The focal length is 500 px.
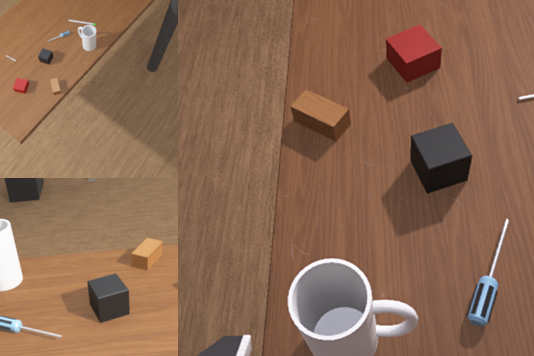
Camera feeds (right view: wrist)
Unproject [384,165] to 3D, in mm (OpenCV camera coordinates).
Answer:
(34, -15, 590)

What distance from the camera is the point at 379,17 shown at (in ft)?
2.43

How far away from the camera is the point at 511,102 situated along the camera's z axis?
0.63m

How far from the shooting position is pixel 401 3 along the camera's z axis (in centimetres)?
75.4

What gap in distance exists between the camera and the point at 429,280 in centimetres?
50.7

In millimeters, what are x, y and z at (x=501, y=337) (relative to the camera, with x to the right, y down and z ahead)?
(137, 150, 470)

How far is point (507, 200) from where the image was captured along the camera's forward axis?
0.55 m

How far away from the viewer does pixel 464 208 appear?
0.55 metres

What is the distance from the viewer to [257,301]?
1380 mm

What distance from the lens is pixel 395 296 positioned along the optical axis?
19.70 inches

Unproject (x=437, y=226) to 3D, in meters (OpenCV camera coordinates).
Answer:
(0.088, 0.053, 0.540)

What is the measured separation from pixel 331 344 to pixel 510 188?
0.941ft

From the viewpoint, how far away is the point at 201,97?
1.84m
